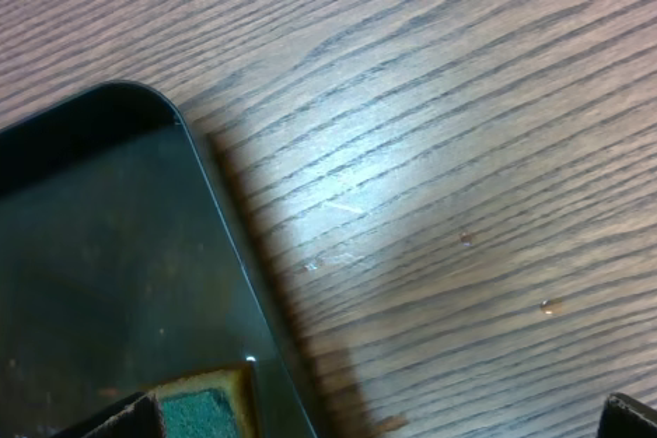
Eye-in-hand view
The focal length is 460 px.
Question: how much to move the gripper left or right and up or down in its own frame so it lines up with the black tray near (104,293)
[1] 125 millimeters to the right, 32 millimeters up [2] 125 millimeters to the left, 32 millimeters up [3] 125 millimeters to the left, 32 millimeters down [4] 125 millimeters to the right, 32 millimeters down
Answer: [3] 125 millimeters to the left, 32 millimeters down

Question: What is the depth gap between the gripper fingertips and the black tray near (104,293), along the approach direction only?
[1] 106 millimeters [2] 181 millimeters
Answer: [1] 106 millimeters

